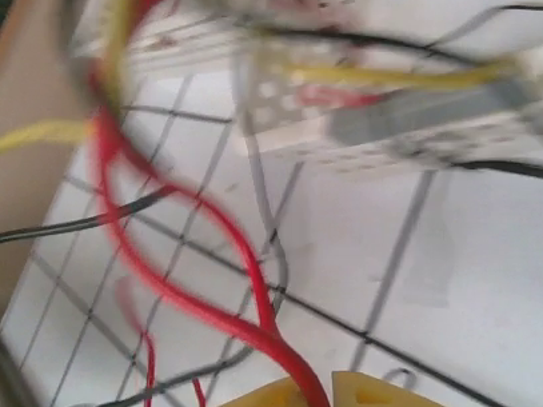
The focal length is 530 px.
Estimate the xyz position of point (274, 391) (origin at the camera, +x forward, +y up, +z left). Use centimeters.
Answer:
(8.2, -2.9, -0.1)

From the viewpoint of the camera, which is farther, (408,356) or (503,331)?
(408,356)

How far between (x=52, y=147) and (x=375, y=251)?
1.834 feet

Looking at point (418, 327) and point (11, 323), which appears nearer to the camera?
point (418, 327)

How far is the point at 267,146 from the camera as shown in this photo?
24.2cm

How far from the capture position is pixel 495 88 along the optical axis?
0.167m

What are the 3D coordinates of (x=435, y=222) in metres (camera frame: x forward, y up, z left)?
(0.256, -0.009, -0.082)

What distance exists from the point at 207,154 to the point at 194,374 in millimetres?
173

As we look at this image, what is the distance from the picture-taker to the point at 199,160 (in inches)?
17.38

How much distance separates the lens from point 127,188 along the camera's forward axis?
522mm

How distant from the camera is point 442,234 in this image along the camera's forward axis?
0.823 feet

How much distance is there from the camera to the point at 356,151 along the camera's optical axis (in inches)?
9.66

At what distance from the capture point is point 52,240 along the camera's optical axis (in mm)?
620

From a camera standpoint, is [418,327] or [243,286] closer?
[418,327]

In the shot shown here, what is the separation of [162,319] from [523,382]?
0.274m

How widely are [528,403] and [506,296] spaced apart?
0.044 metres

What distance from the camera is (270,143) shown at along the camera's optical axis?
0.790 ft
